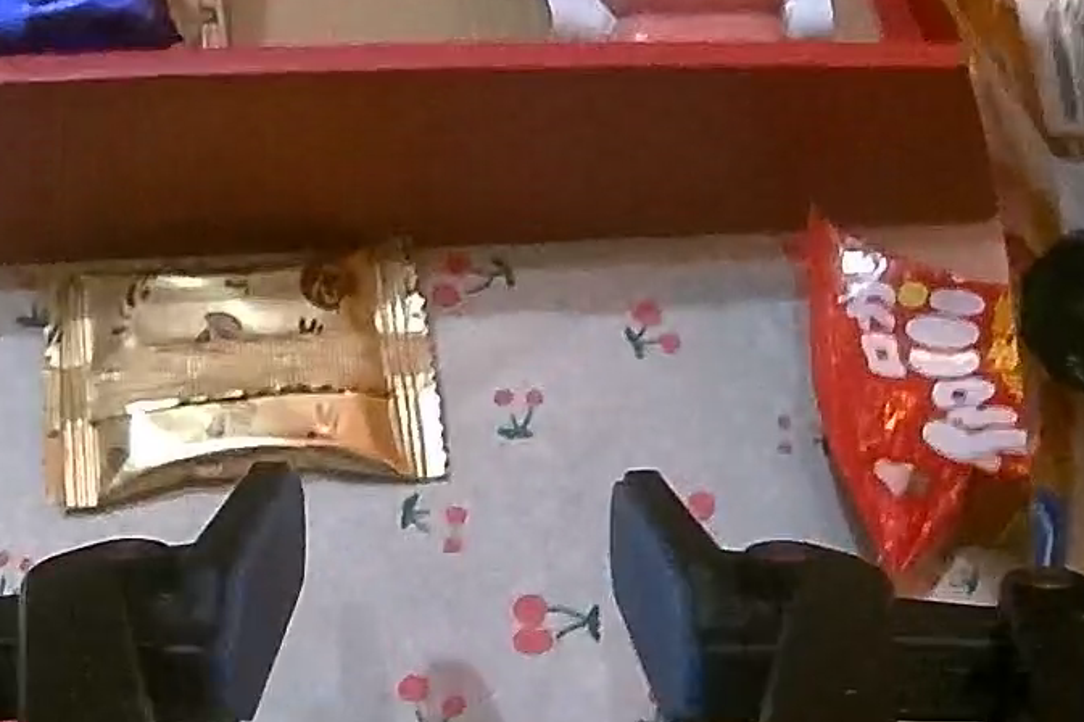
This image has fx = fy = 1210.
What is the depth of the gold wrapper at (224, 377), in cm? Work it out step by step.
Real size ≈ 7.9 cm
Endpoints: (46, 392), (432, 360)
Size in the image = sqrt((432 - 46)^2 + (392 - 360)^2) = 387 px
Depth = focal length * real size / size in the image = 1210 * 7.9 / 387 = 24.7 cm
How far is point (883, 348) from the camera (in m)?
0.245
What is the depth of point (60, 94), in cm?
19.5
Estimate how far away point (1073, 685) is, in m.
0.073
